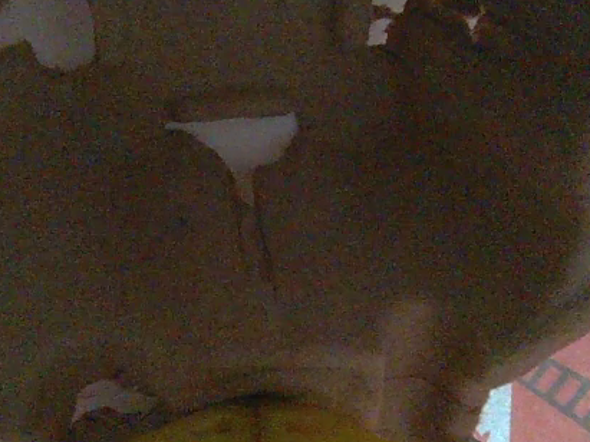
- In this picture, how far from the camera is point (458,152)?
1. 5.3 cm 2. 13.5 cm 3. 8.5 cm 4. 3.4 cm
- 3
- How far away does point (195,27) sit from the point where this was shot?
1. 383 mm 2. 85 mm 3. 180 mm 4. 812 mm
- 2
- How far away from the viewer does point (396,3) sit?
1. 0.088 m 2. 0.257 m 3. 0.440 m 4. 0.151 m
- 1
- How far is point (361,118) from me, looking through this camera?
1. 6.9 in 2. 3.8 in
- 2
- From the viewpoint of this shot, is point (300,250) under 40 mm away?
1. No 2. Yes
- 1
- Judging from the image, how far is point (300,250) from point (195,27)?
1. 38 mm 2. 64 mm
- 1
